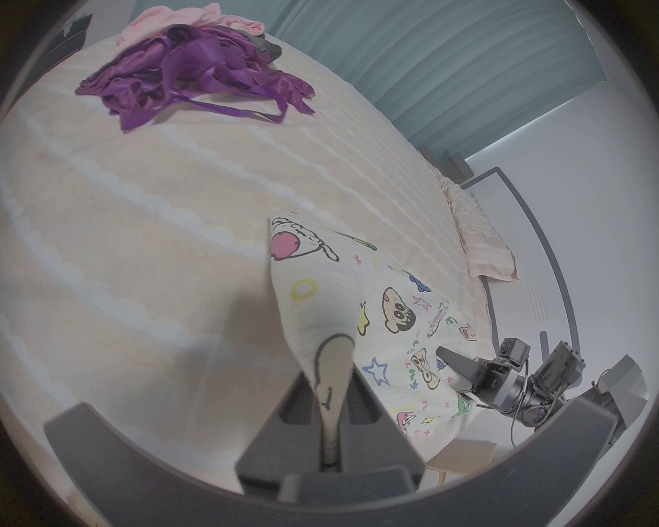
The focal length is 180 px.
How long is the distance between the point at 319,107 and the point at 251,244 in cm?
38.7

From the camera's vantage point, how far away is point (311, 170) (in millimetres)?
218

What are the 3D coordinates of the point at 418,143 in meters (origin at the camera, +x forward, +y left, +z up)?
(1.254, -0.774, 1.031)

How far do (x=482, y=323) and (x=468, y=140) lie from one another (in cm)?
153.6

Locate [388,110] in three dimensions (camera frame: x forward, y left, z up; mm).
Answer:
(1025, -444, 1133)

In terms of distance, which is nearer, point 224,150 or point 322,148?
point 224,150

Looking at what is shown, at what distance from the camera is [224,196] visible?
13.5 cm

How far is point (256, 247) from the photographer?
13.9 centimetres

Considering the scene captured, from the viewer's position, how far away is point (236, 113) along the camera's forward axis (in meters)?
0.173

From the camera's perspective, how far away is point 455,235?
0.653 m

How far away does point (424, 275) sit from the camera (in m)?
0.312

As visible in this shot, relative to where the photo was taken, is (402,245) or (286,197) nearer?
(286,197)

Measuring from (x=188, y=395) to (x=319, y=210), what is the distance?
0.666 feet

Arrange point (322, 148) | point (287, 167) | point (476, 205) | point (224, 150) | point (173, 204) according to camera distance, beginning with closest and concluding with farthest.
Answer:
point (173, 204)
point (224, 150)
point (287, 167)
point (322, 148)
point (476, 205)

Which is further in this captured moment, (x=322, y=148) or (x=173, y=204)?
(x=322, y=148)

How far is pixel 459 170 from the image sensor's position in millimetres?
1165

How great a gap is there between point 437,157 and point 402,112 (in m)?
0.583

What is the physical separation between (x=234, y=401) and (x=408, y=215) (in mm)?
415

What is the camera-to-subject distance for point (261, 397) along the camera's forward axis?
101 mm

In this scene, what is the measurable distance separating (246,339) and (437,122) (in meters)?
1.750

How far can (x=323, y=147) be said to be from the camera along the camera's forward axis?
259 millimetres

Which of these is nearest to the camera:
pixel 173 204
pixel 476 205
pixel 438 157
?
pixel 173 204

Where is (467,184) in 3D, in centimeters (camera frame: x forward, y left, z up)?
(110.8, -109.5, 62.1)
